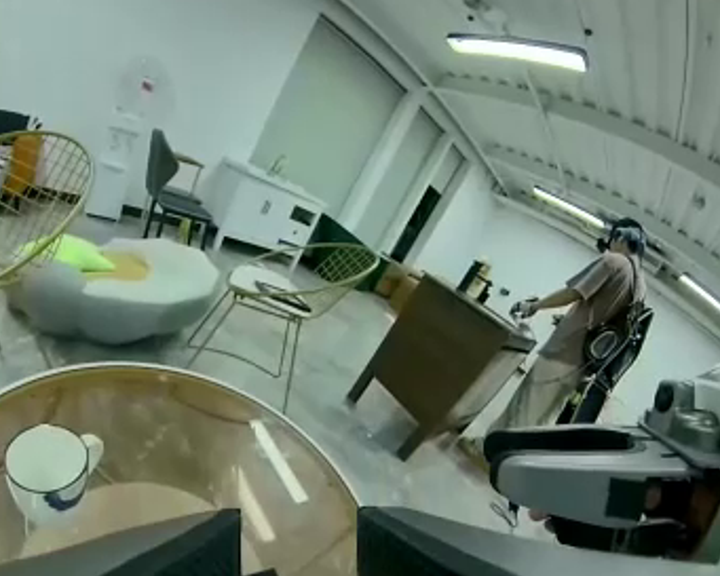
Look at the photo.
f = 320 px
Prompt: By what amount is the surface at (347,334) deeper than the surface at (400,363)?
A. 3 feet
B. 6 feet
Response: A

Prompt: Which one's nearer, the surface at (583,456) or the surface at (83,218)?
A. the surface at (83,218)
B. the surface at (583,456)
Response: B

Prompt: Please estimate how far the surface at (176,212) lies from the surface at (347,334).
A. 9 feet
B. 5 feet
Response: B

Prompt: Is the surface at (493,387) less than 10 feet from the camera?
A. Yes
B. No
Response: A

